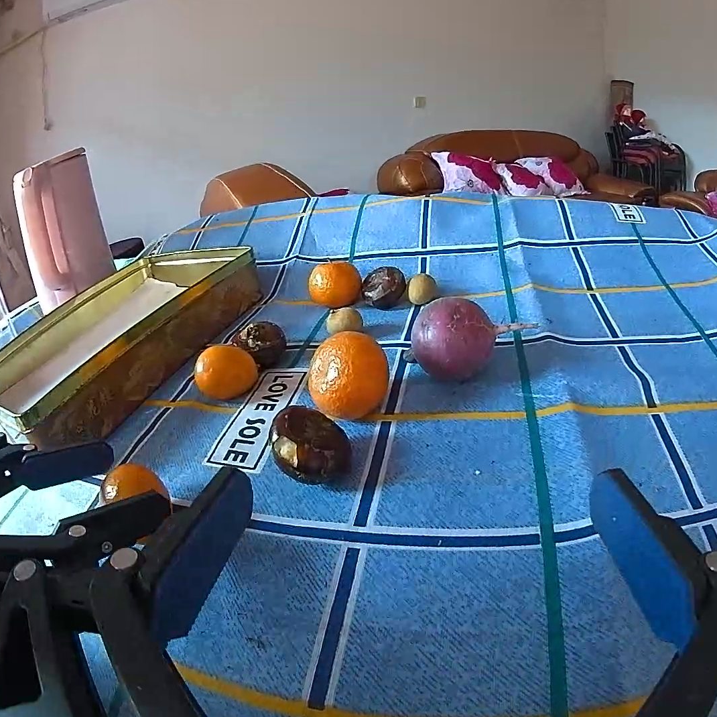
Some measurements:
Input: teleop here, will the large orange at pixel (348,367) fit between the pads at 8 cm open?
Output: yes
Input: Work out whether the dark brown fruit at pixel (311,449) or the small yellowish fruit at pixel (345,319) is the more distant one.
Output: small yellowish fruit
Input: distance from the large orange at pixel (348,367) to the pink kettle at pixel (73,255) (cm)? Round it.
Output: 48
